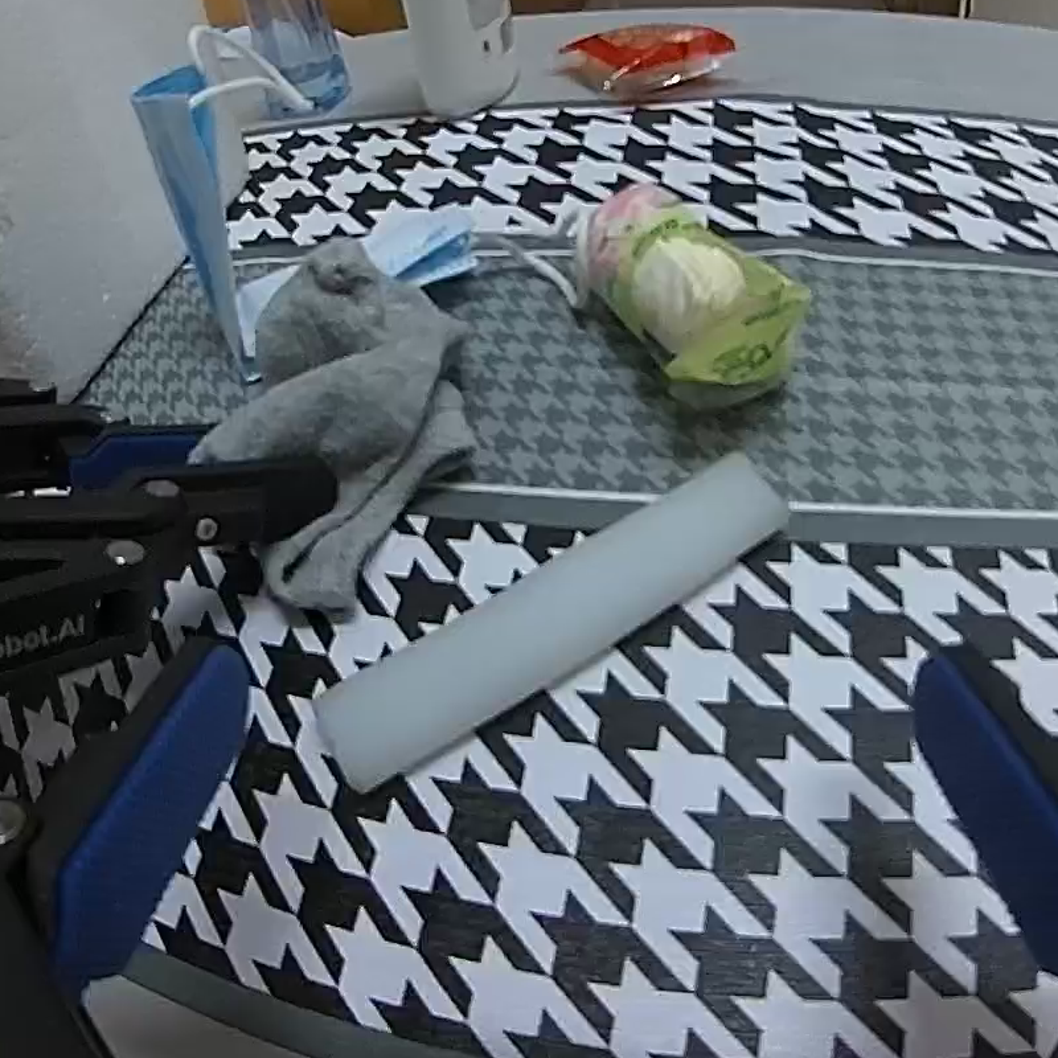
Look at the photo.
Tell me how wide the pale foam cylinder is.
2.3 centimeters
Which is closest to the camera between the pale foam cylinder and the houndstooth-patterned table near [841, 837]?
the houndstooth-patterned table
